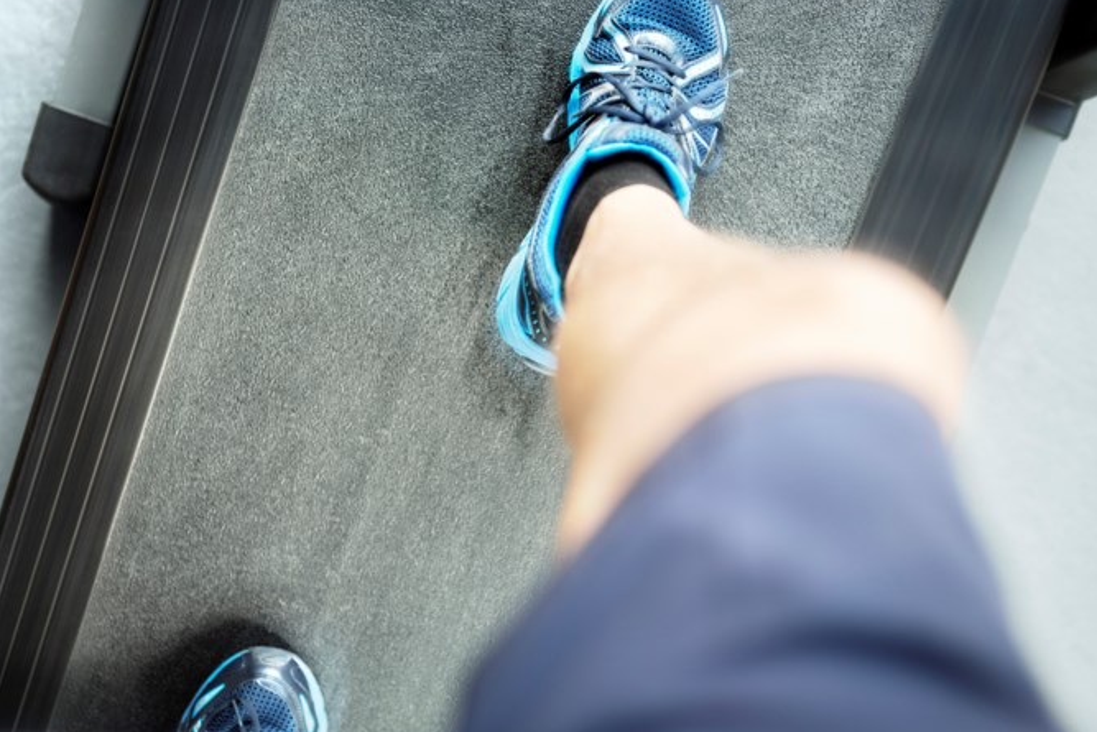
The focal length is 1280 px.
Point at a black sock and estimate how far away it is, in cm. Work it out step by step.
Pixel: (594, 194)
Endpoints: (553, 249), (645, 157)
Apparent span = sqrt((645 - 553)**2 + (249 - 157)**2) = 130 px
Real span ~ 8.4 cm
Distance from the camera = focal length * real span / apparent span = 1280 * 8.4 / 130 = 82.7 cm
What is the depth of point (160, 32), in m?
0.850
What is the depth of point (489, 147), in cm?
88.0
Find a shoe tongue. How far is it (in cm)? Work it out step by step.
Pixel: (632, 137)
Endpoints: (587, 129), (681, 147)
Apparent span = sqrt((681 - 587)**2 + (147 - 129)**2) = 96 px
Real span ~ 6.3 cm
Distance from the camera = focal length * real span / apparent span = 1280 * 6.3 / 96 = 84.0 cm
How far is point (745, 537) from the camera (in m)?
0.439
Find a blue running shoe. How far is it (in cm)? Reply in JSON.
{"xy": [624, 112], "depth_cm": 86.7}
